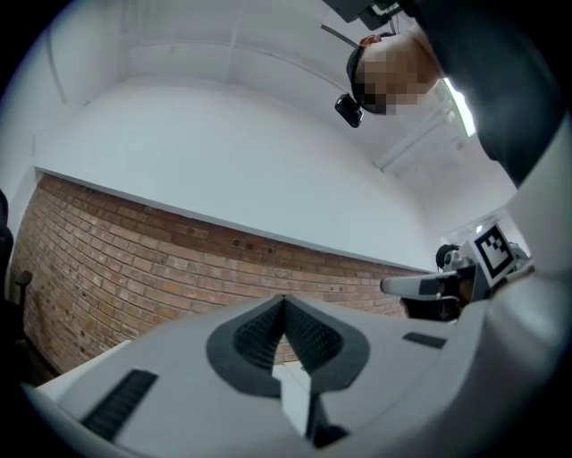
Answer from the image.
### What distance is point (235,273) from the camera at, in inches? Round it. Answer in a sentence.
Point (235,273) has a depth from the camera of 25 inches.

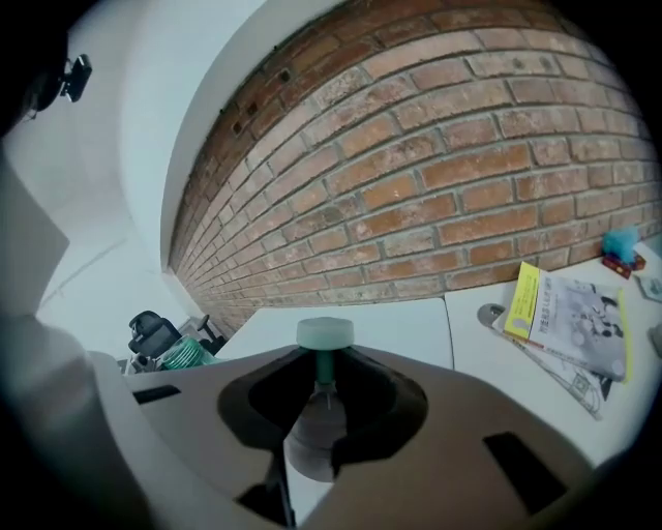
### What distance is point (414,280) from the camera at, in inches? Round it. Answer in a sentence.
Point (414,280) has a depth from the camera of 14 inches.

